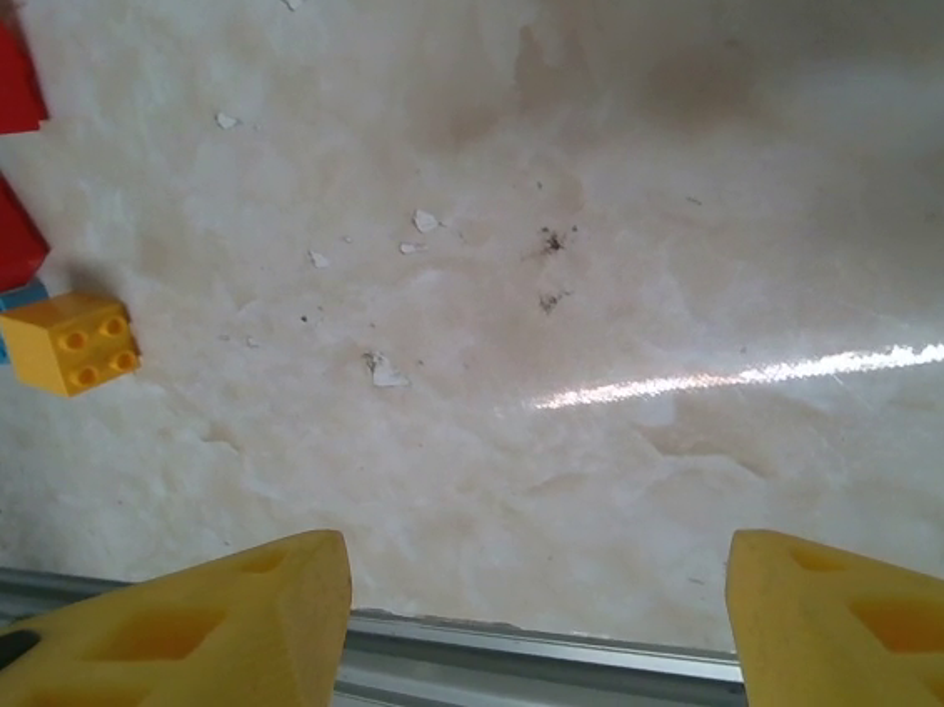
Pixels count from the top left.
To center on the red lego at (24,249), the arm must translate left.
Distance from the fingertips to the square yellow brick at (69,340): twenty-five centimetres.
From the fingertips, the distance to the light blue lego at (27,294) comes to thirty-two centimetres.
